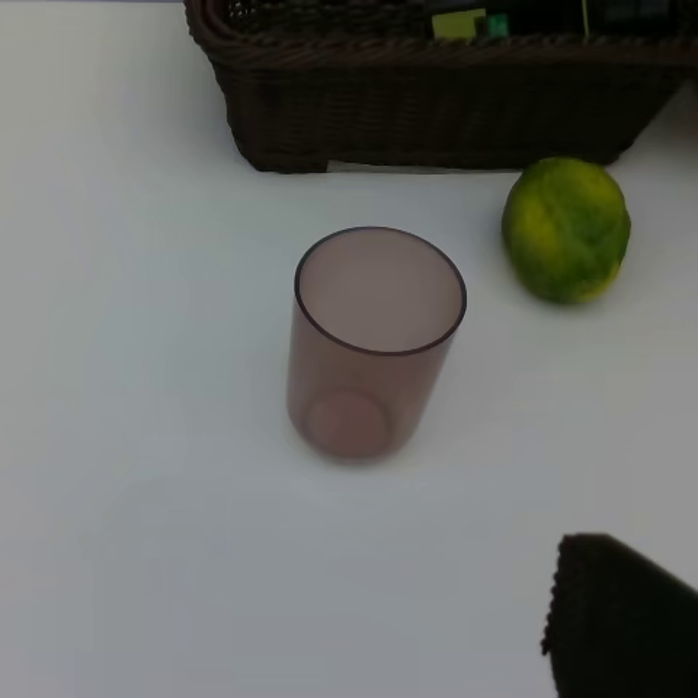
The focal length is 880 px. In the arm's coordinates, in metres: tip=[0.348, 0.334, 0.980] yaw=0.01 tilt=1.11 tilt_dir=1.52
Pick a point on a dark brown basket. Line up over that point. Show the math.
Dark brown basket: pixel (327, 80)
Where the gripper would land: below the image
Offset right in the image ≈ 0.062 m
Offset up in the image ≈ 0.347 m
Image right, in the arm's axes = (cos(yaw), sin(yaw)) = (cos(0.01), sin(0.01)) = (1.000, 0.010)
Image up, in the arm's axes = (-sin(yaw), cos(yaw)) = (-0.010, 1.000)
Move = offset right × image right + offset up × image up = 0.062 × (1.000, 0.010) + 0.347 × (-0.010, 1.000) = (0.059, 0.348) m
New position = tip + move = (0.348, 0.334) + (0.059, 0.348) = (0.407, 0.682) m
Length of the move = √(0.059² + 0.348²) = 0.353 m
Lined up already (within 0.02 m)? 0.353 ≥ 0.02, so no
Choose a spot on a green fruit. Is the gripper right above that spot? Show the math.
Green fruit: pixel (567, 218)
Where the gripper would land: below the image
Offset right in the image ≈ 0.177 m
Offset up in the image ≈ 0.269 m
Image right, in the arm's axes = (cos(yaw), sin(yaw)) = (cos(0.01), sin(0.01)) = (1.000, 0.010)
Image up, in the arm's axes = (-sin(yaw), cos(yaw)) = (-0.010, 1.000)
Move = offset right × image right + offset up × image up = 0.177 × (1.000, 0.010) + 0.269 × (-0.010, 1.000) = (0.174, 0.271) m
New position = tip + move = (0.348, 0.334) + (0.174, 0.271) = (0.522, 0.605) m
Length of the move = √(0.174² + 0.271²) = 0.322 m
Lined up (within 0.02 m)? 0.322 ≥ 0.02, so no
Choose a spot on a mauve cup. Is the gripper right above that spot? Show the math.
Mauve cup: pixel (380, 297)
Where the gripper would land: below the image
Offset right in the image ≈ 0.074 m
Offset up in the image ≈ 0.198 m
Image right, in the arm's axes = (cos(yaw), sin(yaw)) = (cos(0.01), sin(0.01)) = (1.000, 0.010)
Image up, in the arm's axes = (-sin(yaw), cos(yaw)) = (-0.010, 1.000)
Move = offset right × image right + offset up × image up = 0.074 × (1.000, 0.010) + 0.198 × (-0.010, 1.000) = (0.072, 0.199) m
New position = tip + move = (0.348, 0.334) + (0.072, 0.199) = (0.420, 0.533) m
Length of the move = √(0.072² + 0.199²) = 0.212 m
Lined up (within 0.02 m)? 0.212 ≥ 0.02, so no
